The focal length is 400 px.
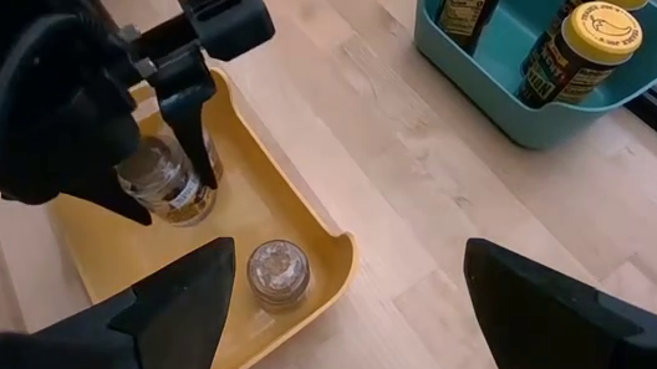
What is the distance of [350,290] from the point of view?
1.002 ft

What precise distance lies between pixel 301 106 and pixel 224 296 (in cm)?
30.2

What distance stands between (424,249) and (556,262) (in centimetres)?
10.3

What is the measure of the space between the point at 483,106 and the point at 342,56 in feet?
0.474

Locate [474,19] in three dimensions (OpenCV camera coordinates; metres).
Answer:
(0.130, -0.147, 0.362)

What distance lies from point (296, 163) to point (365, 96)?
0.098 m

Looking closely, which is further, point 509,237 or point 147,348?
point 509,237

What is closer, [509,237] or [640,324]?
[640,324]

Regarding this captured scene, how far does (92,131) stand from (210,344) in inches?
3.30

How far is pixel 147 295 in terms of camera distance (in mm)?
70

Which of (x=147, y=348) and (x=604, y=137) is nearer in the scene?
(x=147, y=348)

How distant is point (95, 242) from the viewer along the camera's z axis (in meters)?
0.285

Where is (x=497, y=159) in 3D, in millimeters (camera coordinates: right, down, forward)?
(148, -22, 362)

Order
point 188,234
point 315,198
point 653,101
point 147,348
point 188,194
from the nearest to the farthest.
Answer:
point 147,348 < point 188,194 < point 188,234 < point 315,198 < point 653,101

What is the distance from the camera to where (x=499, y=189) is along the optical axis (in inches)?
13.73

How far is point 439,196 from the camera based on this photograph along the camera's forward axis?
343mm

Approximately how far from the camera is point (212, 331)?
0.088m

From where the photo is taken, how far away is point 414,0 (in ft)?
1.480

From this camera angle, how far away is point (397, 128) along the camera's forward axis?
1.225 ft

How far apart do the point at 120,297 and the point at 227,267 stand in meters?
0.030

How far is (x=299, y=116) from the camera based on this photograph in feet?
1.230

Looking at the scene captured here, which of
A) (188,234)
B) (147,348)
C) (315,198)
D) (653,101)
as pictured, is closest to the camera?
(147,348)

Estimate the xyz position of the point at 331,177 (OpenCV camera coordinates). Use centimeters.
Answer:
(0.2, -0.6, 34.8)
